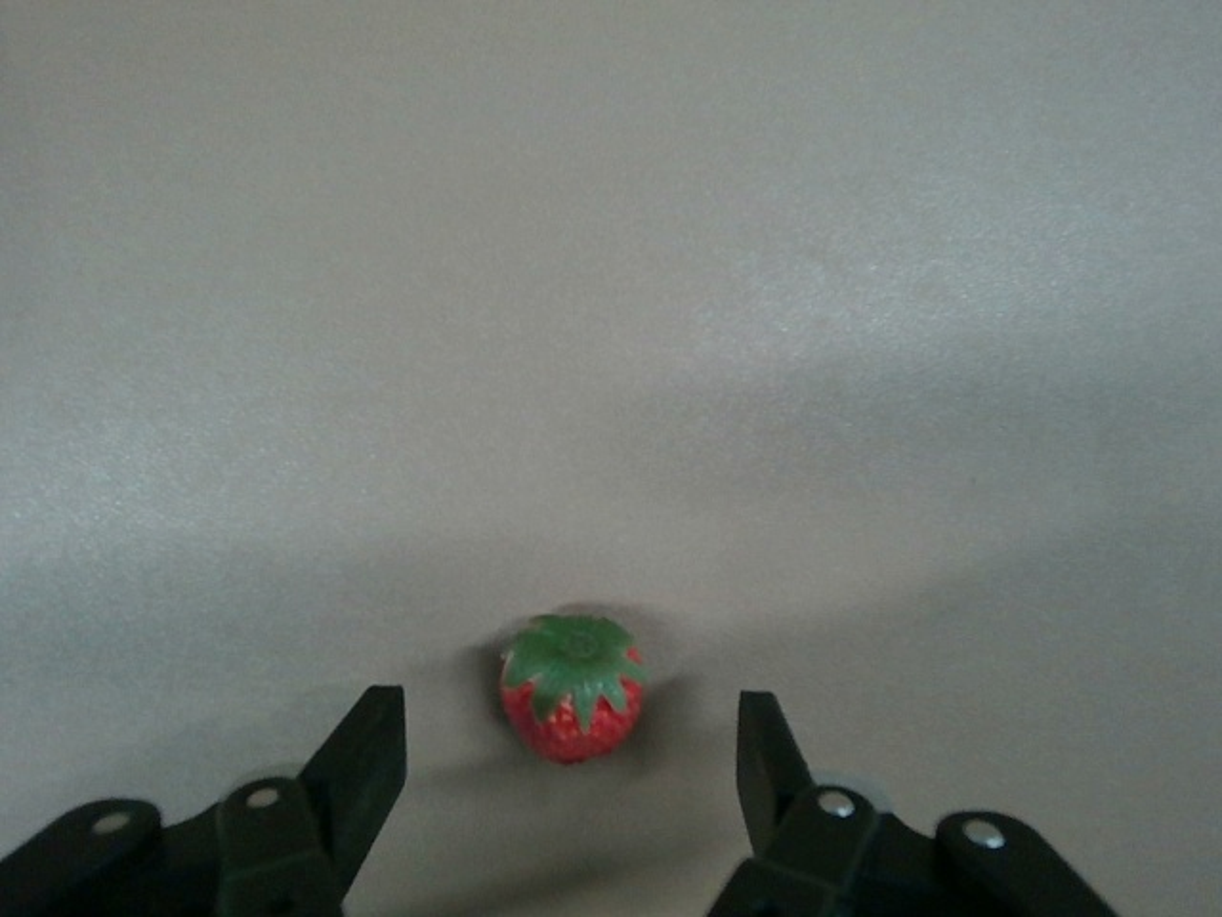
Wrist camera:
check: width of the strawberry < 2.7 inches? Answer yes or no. yes
